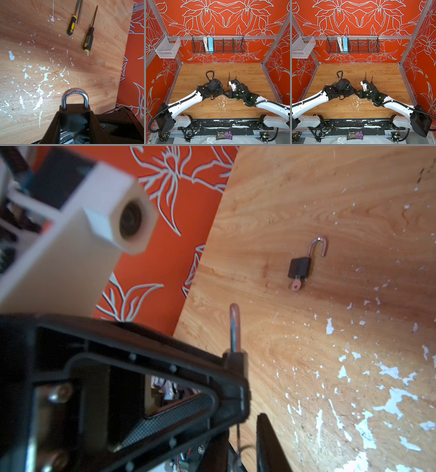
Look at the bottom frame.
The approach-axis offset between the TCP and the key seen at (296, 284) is 0.22m.
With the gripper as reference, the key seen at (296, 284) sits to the right.
